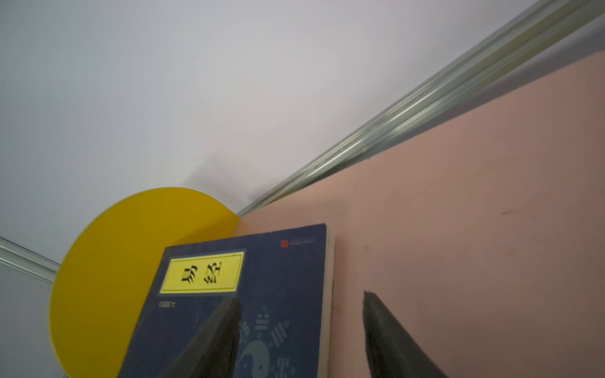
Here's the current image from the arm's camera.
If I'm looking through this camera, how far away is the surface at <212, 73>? About 24.5 cm.
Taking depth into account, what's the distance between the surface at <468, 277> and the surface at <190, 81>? About 30.4 cm.
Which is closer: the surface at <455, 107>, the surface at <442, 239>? The surface at <442, 239>.
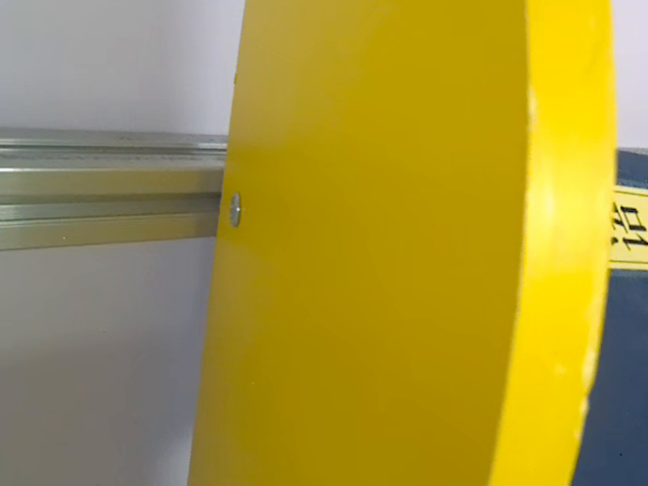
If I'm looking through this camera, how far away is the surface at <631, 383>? About 13.3 cm.
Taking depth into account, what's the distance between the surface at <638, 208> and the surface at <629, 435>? About 8.3 cm.
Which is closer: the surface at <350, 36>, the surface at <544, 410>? The surface at <544, 410>.
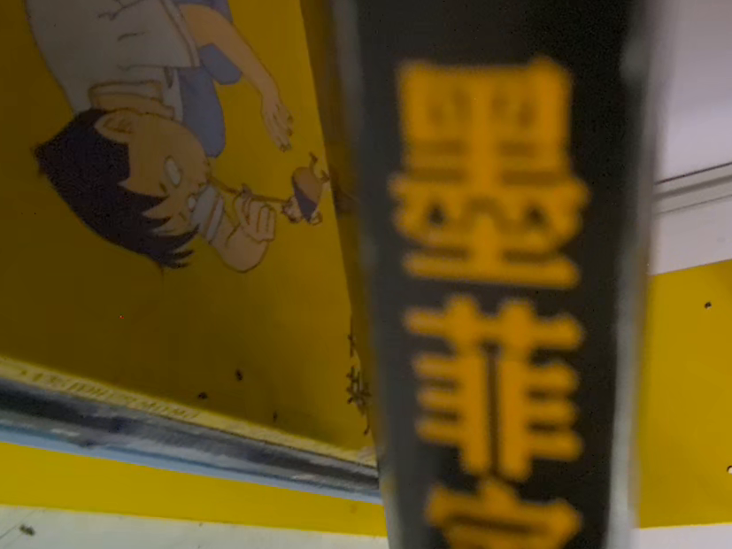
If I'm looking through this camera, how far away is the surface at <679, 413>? About 42.7 cm.
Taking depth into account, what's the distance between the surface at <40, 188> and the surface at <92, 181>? About 1.1 cm.
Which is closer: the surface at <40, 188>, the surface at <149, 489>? The surface at <40, 188>.
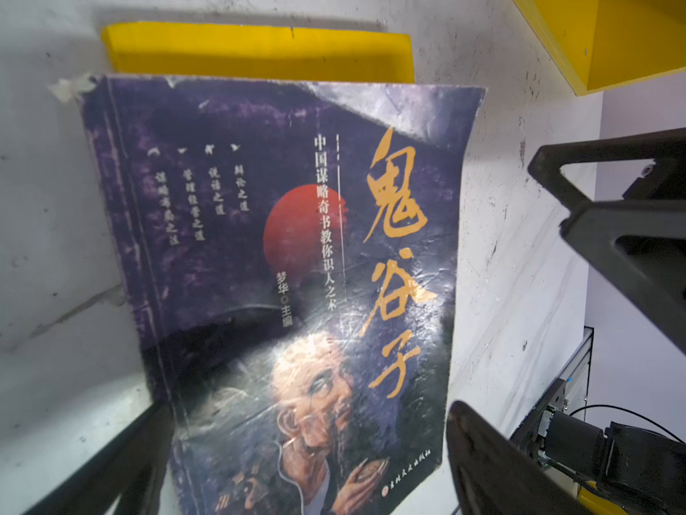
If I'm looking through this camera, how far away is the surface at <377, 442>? About 15.7 cm.
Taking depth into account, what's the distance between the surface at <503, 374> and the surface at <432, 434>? About 21.2 cm.
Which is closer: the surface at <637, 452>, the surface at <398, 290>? The surface at <398, 290>.
